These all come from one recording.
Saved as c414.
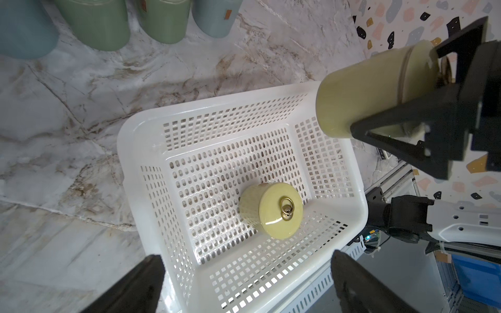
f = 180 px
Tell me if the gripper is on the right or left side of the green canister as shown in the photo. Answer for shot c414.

right

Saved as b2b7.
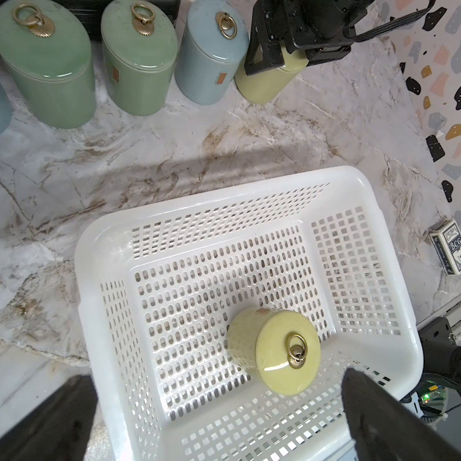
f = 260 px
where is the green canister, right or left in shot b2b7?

left

